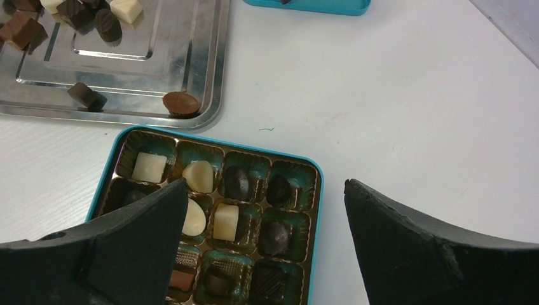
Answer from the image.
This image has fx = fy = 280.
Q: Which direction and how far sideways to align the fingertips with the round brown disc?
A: left: 9.1 cm
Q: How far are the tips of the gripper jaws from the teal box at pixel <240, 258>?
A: 12.8 cm
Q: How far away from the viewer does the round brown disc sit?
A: 29.1 cm
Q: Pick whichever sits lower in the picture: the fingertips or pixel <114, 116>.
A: the fingertips
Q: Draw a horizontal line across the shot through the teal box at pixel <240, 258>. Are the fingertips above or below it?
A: above
